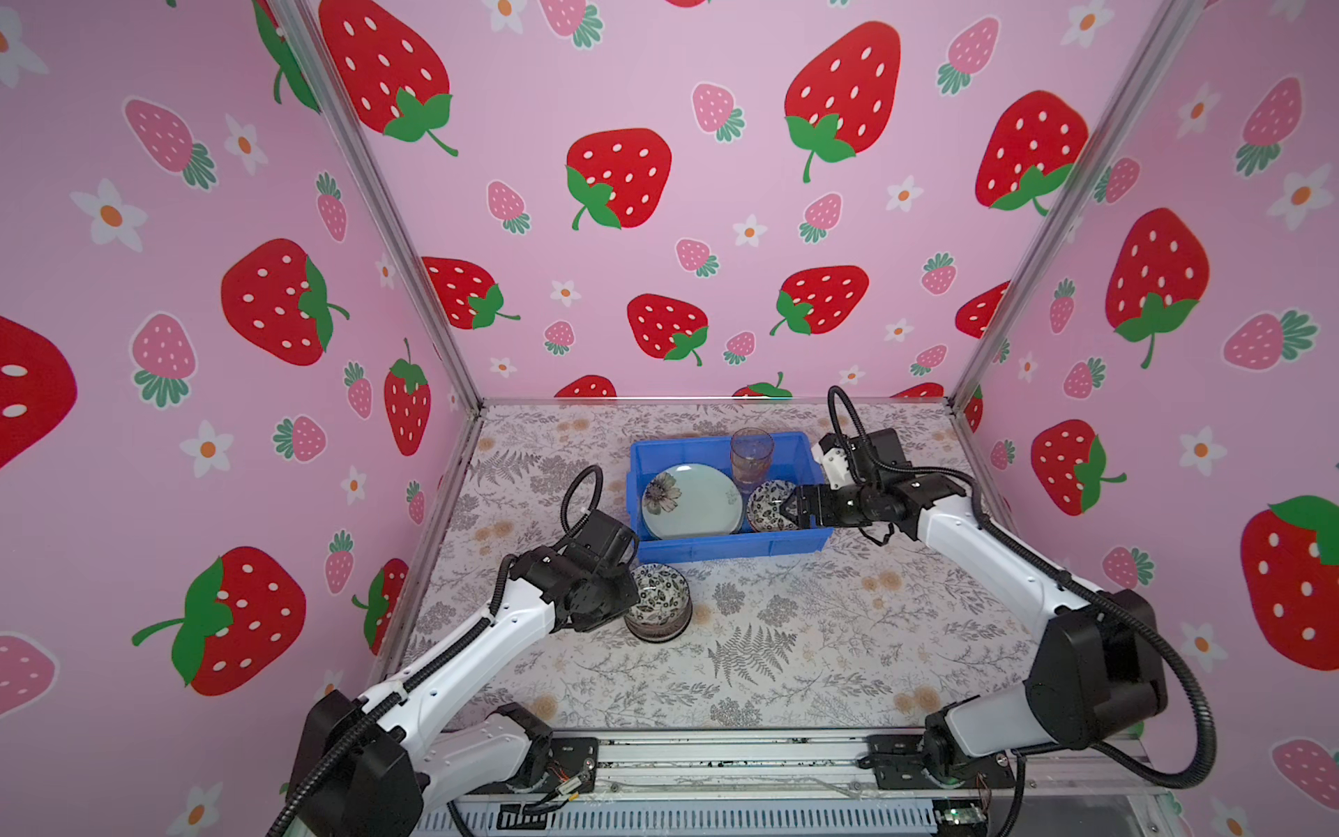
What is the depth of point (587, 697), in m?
0.82
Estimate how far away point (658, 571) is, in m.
0.87
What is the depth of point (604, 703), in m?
0.82
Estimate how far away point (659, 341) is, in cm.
115.4
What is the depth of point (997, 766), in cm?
75.1
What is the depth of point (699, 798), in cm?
73.5
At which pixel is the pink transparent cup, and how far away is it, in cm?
(751, 448), 102.8 cm
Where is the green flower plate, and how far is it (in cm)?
(686, 501), 102.4 cm
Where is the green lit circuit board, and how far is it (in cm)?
(945, 808), 72.7 cm
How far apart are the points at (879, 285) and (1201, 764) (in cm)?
88.8
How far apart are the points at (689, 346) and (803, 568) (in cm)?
54.4
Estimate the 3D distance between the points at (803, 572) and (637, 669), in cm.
34.7
